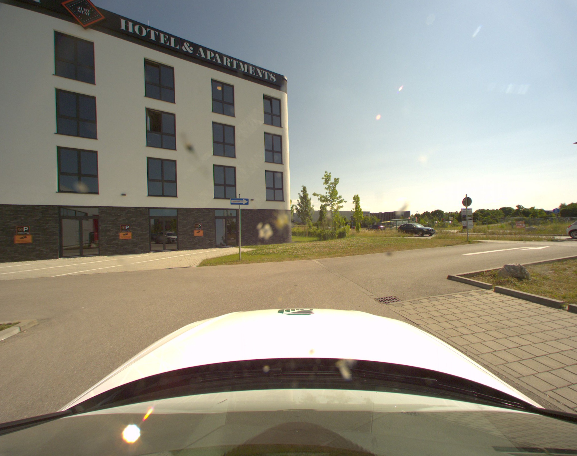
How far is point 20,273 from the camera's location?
8044 mm

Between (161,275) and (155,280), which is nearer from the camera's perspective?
(155,280)

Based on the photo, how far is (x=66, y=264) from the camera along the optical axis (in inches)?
388

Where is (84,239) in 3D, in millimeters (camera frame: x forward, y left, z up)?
(12614, 12172, -745)

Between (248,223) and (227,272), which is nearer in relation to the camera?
(227,272)

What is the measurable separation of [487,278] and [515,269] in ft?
1.95

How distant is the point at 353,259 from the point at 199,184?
11893 millimetres

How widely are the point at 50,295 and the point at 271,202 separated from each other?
14.1 m

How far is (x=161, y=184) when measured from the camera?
14.3 m

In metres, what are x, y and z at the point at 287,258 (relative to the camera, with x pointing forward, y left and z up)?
(9.81, 0.23, -1.43)

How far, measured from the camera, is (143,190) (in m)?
13.7

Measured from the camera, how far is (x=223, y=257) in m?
10.4

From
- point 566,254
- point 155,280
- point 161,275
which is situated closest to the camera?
point 155,280

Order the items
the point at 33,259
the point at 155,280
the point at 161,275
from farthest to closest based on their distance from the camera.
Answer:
the point at 33,259 > the point at 161,275 > the point at 155,280

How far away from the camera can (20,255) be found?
436 inches

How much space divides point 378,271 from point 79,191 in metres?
16.3

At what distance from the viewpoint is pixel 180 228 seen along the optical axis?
14.7m

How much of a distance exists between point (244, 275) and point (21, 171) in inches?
549

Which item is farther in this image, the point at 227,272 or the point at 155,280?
the point at 227,272

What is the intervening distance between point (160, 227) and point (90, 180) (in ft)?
14.8

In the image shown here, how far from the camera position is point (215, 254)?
12.0 metres

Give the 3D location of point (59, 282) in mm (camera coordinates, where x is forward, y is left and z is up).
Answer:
(6287, 6775, -1599)

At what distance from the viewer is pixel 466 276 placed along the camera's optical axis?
5838mm
